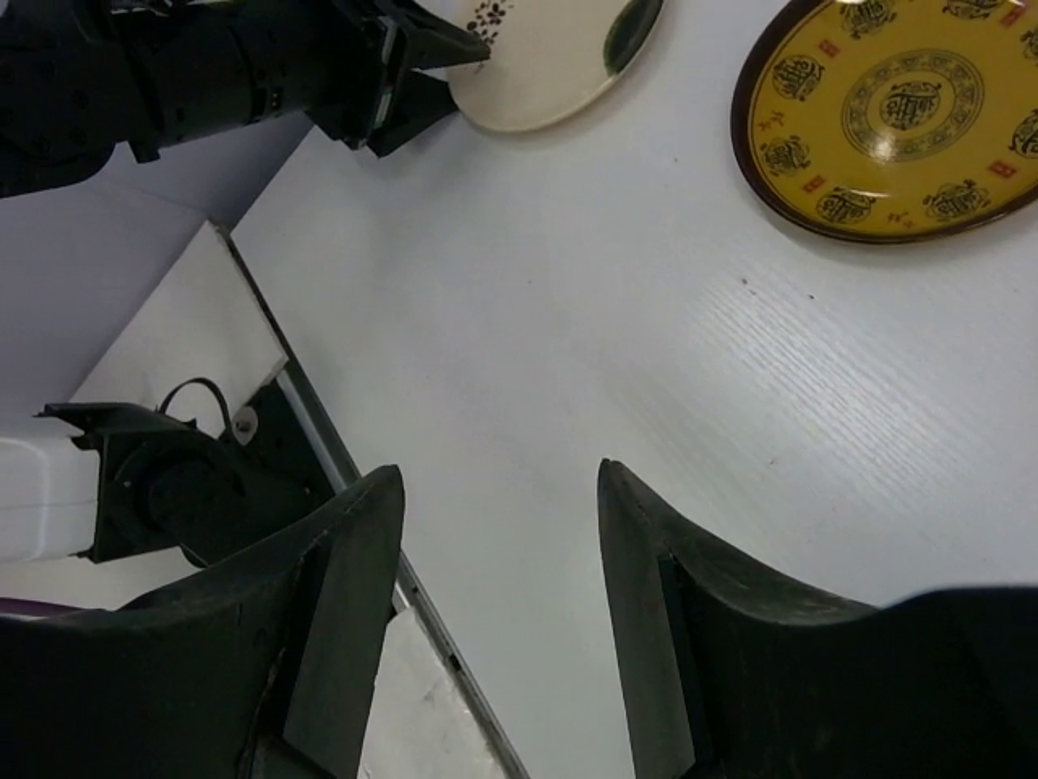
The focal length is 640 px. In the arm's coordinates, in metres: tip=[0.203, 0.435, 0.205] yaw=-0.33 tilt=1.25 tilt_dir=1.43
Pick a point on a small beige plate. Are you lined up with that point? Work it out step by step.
Small beige plate: pixel (560, 49)
Spot straight below the gripper: (702, 539)
Gap right in the image ≈ -0.052 m
Gap up in the image ≈ 0.298 m
Image right, in the arm's axes = (cos(yaw), sin(yaw)) = (cos(-0.33), sin(-0.33)) = (0.946, -0.324)
Image up, in the arm's axes = (-sin(yaw), cos(yaw)) = (0.324, 0.946)
Move = gap right * image right + gap up * image up = -0.052 * (0.946, -0.324) + 0.298 * (0.324, 0.946) = (0.047, 0.299) m
Target = tip + move = (0.203, 0.435) + (0.047, 0.299) = (0.250, 0.734) m
Length of the move = sqrt(0.047^2 + 0.299^2) = 0.303 m
Lined up (within 0.02 m)? 0.303 >= 0.02, so no
